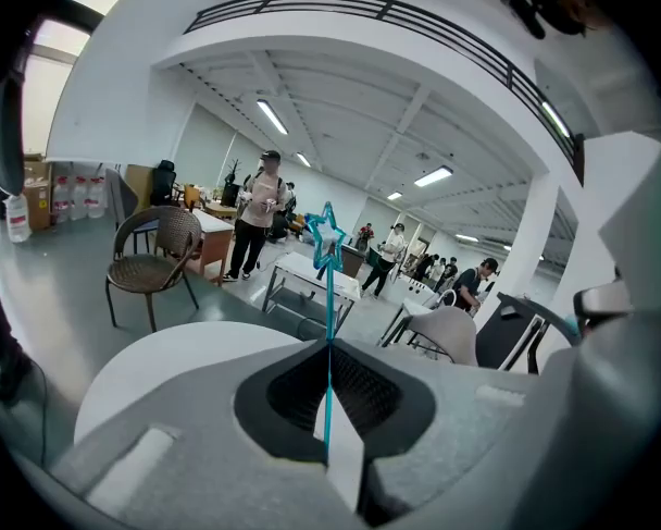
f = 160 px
I'd like the distance from the camera to the spot at x=291, y=320. Reply in plain English. -> The spot at x=291, y=320 sits about 155 centimetres away.
The spot at x=313, y=124 or the spot at x=382, y=170: which one is farther away from the camera? Reply in plain English. -> It would be the spot at x=382, y=170.
I need the actual distance from the spot at x=472, y=195 to the spot at x=382, y=170, not the on-screen one. Reply in plain English. -> Looks like 232 centimetres.
